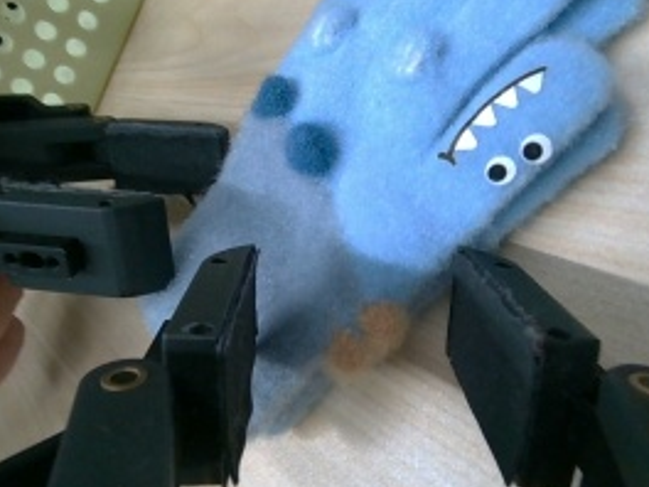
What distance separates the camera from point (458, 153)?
0.352 feet

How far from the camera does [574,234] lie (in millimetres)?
103

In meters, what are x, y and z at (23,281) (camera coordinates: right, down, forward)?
(-0.071, 0.009, 0.122)

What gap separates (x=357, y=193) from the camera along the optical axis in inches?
4.62

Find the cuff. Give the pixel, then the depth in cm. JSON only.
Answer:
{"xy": [335, 286], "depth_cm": 11.7}

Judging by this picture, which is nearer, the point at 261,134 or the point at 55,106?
the point at 261,134

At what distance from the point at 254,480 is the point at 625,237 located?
0.341 ft

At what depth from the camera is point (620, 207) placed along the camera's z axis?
0.099m

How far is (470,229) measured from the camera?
0.348 ft

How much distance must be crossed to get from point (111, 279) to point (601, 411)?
0.323 feet

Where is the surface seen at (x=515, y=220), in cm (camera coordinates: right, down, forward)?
(3.7, -0.5, 10.6)

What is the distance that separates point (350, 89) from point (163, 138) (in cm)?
6.9

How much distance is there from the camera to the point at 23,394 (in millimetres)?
250

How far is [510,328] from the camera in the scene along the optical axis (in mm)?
71

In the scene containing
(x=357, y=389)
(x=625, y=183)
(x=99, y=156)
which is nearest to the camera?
(x=625, y=183)

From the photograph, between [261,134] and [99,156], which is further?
[99,156]

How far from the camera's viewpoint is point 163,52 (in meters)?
0.250
